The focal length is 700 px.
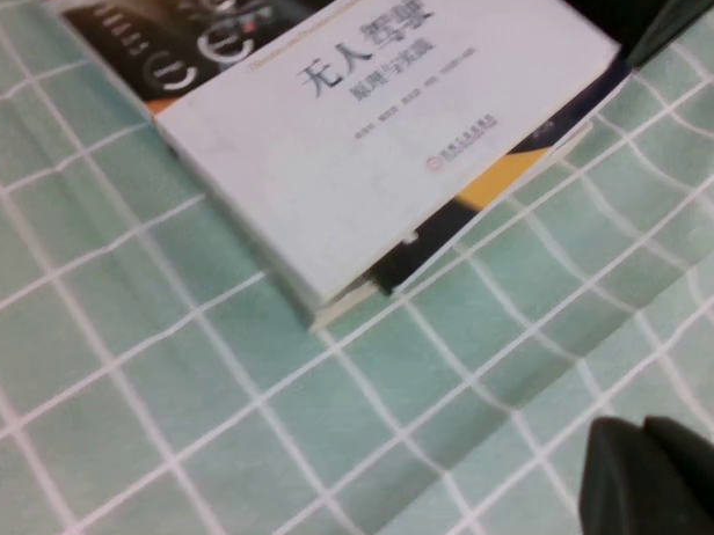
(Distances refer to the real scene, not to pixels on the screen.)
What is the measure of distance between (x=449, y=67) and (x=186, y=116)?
0.118 meters

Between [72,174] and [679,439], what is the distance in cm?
29.2

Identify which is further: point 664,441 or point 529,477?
point 529,477

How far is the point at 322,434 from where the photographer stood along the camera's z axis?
0.944ft

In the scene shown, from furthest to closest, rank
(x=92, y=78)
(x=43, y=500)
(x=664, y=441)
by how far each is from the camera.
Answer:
(x=92, y=78)
(x=43, y=500)
(x=664, y=441)

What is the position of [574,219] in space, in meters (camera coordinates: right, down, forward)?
(0.110, -0.024, 0.356)

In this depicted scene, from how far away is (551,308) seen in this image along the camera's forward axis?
33.1 cm

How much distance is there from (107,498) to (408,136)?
18.8cm

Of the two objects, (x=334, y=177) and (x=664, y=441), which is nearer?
(x=664, y=441)

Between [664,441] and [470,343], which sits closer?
[664,441]

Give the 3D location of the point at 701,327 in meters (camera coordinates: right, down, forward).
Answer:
(0.165, 0.029, 0.340)

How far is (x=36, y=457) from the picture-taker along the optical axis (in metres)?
0.269

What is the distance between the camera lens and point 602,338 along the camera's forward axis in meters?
0.324

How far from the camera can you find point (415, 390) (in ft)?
0.993

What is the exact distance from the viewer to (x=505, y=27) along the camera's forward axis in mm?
331

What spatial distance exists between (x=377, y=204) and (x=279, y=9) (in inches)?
4.14

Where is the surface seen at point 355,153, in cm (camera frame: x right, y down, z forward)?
(-0.1, -4.8, 29.2)

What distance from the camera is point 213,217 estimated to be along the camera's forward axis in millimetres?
324

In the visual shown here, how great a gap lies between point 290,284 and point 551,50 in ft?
0.547

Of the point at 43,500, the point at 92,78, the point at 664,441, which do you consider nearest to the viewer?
the point at 664,441

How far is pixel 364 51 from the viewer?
31.4 centimetres

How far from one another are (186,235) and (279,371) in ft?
0.252

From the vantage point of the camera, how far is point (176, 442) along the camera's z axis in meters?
0.278
